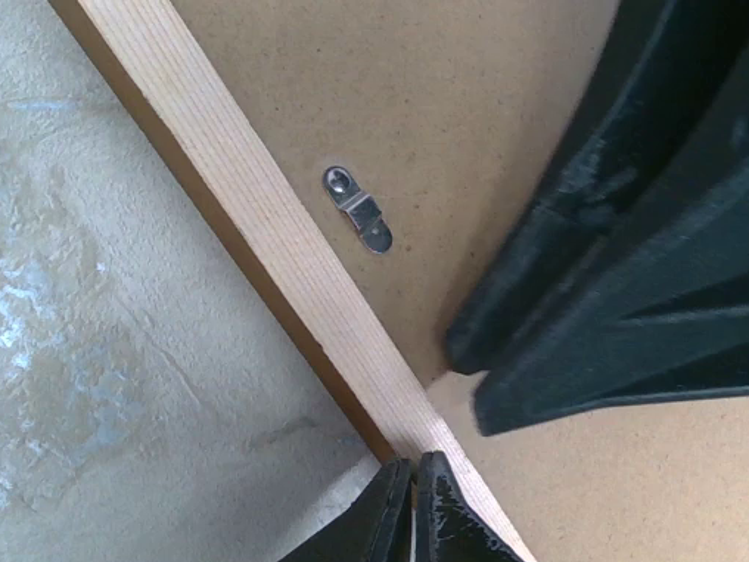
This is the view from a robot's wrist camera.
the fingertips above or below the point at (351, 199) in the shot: below
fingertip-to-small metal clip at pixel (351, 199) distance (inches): 2.5
